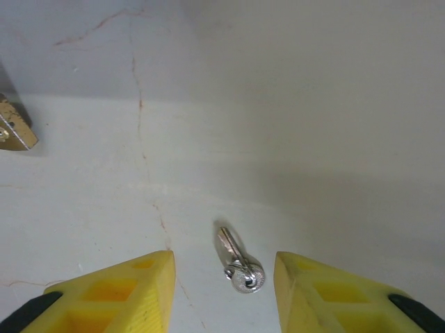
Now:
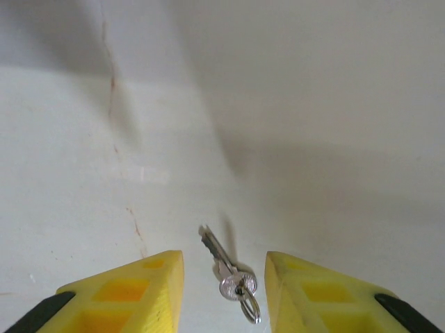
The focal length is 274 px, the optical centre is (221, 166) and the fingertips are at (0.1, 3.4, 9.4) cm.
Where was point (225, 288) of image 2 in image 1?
[237, 281]
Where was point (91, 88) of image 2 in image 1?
[123, 109]
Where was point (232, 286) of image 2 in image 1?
[243, 280]
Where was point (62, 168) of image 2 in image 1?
[103, 173]
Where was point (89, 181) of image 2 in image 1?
[124, 184]
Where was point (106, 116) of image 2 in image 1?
[136, 131]
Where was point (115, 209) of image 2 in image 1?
[145, 208]
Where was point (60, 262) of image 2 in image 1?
[102, 253]
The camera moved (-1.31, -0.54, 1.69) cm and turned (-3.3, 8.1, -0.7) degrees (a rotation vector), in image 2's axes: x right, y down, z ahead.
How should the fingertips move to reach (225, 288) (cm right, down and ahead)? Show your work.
In image 1: (237, 281)
Lens distortion: small
Corrected for the turn = (237, 281) rotated by (3.3, -8.1, 0.7) degrees = (197, 263)
Disparity in x = 197 - 225 = -28 px
Pixels from centre = 197 - 221 = -24 px
Depth = (focal length * move right - pixels from centre * move ahead) / disparity = (274 * (-1.31) - (-24) * 1.69) / (-28) = (-358.94 - (-40.56)) / (-28) = -318.38 / (-28) = 11.4 cm
Right of the camera = (x - centre x) * depth / focal length = (225 - 221) * 11.4 / 274 = 0.2 cm
Down from the camera = (y - centre y) * depth / focal length = (288 - 166) * 11.4 / 274 = 5.1 cm
Offset = (right, down, depth) - fingertips = (0.2, 5.1, 11.4) - (0.1, 3.4, 9.4) = (0.1, 1.7, 2.0) cm
Would the fingertips close on that exact spot? no
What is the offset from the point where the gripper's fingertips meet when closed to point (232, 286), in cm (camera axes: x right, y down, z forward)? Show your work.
In image 1: (243, 280)
Lens distortion: small
Corrected for the turn = (243, 280) rotated by (3.3, -8.1, 0.7) degrees = (203, 262)
Disparity in x = 203 - 232 = -29 px
Pixels from centre = 203 - 221 = -18 px
Depth = (focal length * move right - pixels from centre * move ahead) / disparity = (274 * (-1.31) - (-18) * 1.69) / (-29) = (-358.94 - (-30.42)) / (-29) = -328.52 / (-29) = 11.3 cm
Right of the camera = (x - centre x) * depth / focal length = (232 - 221) * 11.3 / 274 = 0.5 cm
Down from the camera = (y - centre y) * depth / focal length = (286 - 166) * 11.3 / 274 = 4.9 cm
Offset = (right, down, depth) - fingertips = (0.5, 4.9, 11.3) - (0.1, 3.4, 9.4) = (0.4, 1.5, 1.9) cm
Would the fingertips close on that exact spot? no
